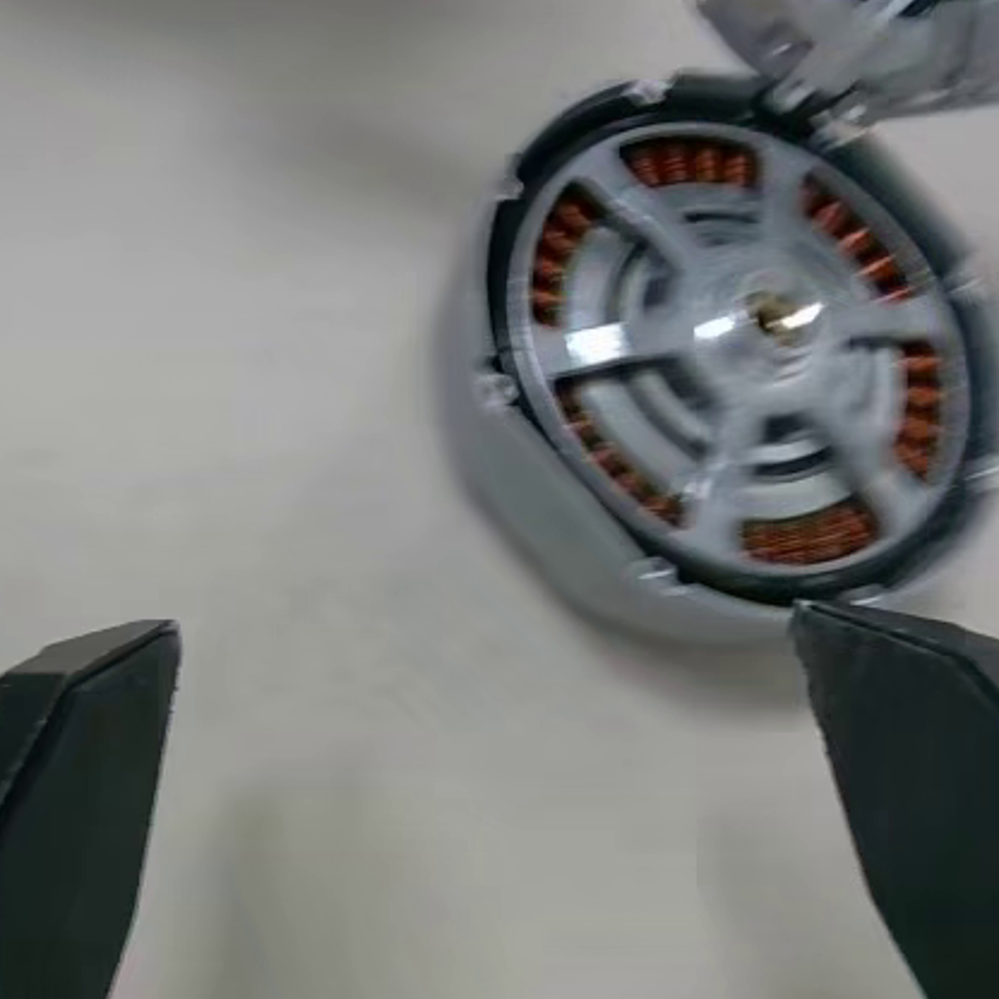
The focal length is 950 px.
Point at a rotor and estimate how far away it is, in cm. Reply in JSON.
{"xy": [728, 347], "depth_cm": 15.2}
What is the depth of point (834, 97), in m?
0.16
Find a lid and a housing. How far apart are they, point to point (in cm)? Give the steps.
Lid: at (870, 27), depth ≈ 15.0 cm
Housing: at (543, 527), depth ≈ 14.8 cm
Offset across the image ≈ 9.6 cm
Depth offset = 15.0 - 14.8 = 0.2 cm
Straight-line distance = √(offset across the image² + depth offset²) = √(9.6² + 0.2²) = 9.6 cm
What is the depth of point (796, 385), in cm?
15.3
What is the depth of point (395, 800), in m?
0.14
